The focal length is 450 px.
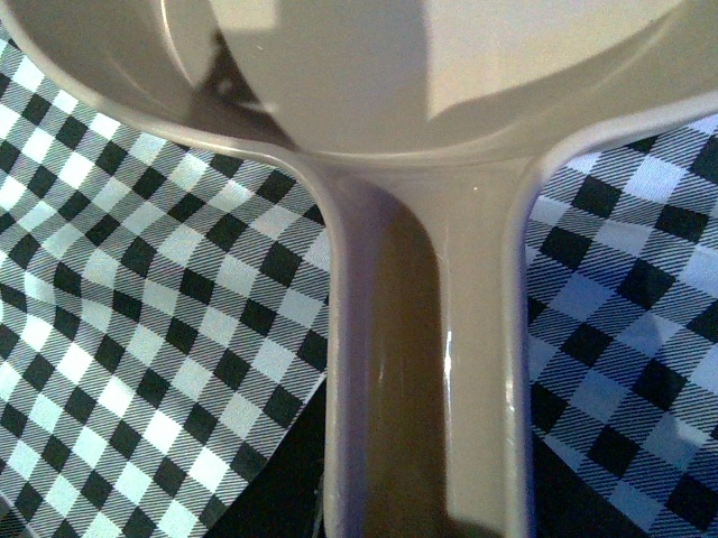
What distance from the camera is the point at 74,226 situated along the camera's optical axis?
162mm

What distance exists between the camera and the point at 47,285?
0.532 ft

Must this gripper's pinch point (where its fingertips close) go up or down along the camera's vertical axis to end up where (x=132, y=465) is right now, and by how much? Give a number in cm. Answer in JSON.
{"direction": "down", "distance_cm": 4.3}

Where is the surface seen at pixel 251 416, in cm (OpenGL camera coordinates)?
(-3.3, -4.4, -14.0)

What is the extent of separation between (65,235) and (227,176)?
6.7 centimetres

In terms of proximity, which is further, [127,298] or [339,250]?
[127,298]

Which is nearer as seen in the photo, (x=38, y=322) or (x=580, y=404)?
(x=580, y=404)

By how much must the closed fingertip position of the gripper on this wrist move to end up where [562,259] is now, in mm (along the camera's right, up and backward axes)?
(48, 26, -22)

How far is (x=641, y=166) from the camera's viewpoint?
122mm

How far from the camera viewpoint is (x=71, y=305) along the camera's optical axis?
0.16 metres

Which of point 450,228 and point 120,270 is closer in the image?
point 450,228

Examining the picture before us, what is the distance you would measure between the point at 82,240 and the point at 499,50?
0.15m

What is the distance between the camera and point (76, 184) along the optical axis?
0.16 meters

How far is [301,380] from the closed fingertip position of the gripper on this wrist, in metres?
0.04

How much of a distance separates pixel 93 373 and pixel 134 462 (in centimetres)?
3.4

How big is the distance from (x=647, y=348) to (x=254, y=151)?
11.0 centimetres

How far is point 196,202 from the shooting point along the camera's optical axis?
15.1cm

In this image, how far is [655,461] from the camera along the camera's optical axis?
0.376ft

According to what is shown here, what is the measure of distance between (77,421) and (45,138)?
0.11 meters

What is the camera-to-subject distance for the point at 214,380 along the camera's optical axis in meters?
0.14

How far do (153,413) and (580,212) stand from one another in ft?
0.48

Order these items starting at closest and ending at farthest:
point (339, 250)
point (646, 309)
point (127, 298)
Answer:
1. point (339, 250)
2. point (646, 309)
3. point (127, 298)

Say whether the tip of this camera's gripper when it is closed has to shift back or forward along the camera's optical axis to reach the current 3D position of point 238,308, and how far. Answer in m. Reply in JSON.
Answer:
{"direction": "forward", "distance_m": 0.042}

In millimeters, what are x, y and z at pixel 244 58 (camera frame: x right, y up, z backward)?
(-36, 69, -141)

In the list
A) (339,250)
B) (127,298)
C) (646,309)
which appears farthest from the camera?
(127,298)

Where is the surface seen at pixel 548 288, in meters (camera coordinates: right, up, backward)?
(0.052, -0.004, -0.124)

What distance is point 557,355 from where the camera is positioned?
0.12 meters
